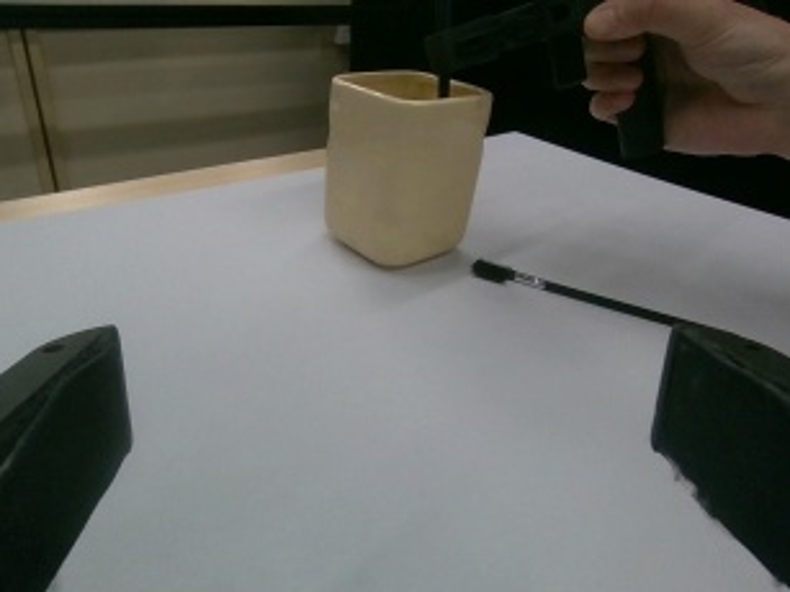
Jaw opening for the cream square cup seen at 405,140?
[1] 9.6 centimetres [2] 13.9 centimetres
1
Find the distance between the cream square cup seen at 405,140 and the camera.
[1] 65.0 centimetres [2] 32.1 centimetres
2
